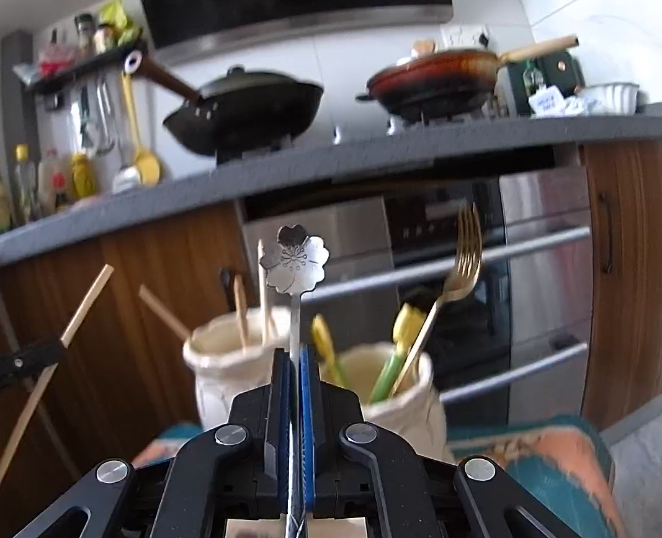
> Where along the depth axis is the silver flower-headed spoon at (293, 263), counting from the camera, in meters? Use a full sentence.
Looking through the camera, the silver flower-headed spoon at (293, 263) is about 0.150m away.
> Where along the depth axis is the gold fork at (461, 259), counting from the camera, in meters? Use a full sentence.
Looking through the camera, the gold fork at (461, 259) is about 0.243m away.
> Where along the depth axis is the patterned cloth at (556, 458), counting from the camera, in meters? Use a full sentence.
Looking through the camera, the patterned cloth at (556, 458) is about 0.243m away.
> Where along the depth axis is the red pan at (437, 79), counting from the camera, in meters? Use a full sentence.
Looking through the camera, the red pan at (437, 79) is about 0.684m away.
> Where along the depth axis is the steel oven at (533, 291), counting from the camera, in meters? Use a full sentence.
Looking through the camera, the steel oven at (533, 291) is about 0.584m away.
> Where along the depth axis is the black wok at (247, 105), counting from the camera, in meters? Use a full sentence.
Looking through the camera, the black wok at (247, 105) is about 0.651m away.
